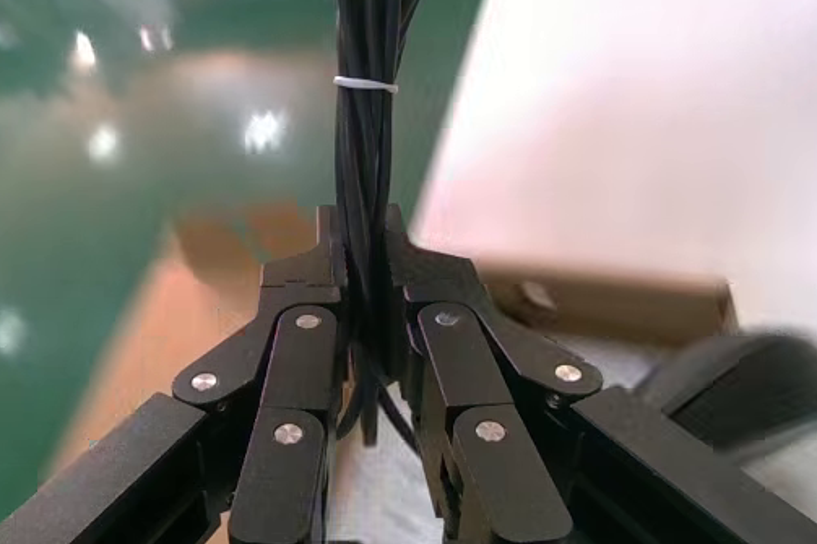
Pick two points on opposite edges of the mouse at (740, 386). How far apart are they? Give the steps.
Physical span ≈ 4.5 cm
Opposite edges: (718, 339), (772, 451)
Apparent span = √((772 - 718)² + (451 - 339)²) = 124 px
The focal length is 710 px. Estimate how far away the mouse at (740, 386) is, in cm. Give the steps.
Distance = focal length × physical span / apparent span = 710 × 4.5 / 124 = 25.8 cm
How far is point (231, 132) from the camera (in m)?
2.026
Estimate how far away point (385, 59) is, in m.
0.139
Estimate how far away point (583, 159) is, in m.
0.410
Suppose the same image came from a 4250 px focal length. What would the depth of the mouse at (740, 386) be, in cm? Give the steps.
Distance = focal length × physical span / apparent span = 4250 × 4.5 / 124 = 154.2 cm
